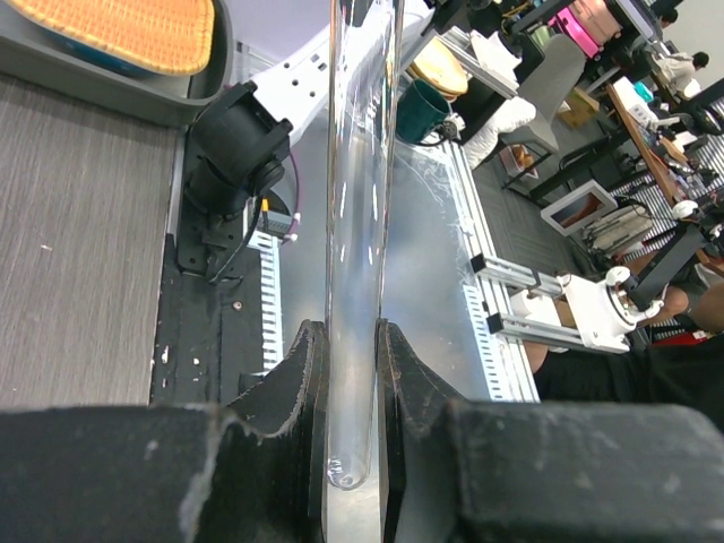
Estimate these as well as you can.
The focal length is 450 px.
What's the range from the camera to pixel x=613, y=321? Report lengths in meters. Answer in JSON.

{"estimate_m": 0.9}

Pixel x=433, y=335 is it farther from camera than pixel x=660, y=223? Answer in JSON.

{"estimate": false}

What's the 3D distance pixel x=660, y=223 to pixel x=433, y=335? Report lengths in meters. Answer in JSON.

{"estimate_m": 3.8}

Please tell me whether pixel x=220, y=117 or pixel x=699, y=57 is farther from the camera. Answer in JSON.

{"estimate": "pixel x=699, y=57"}

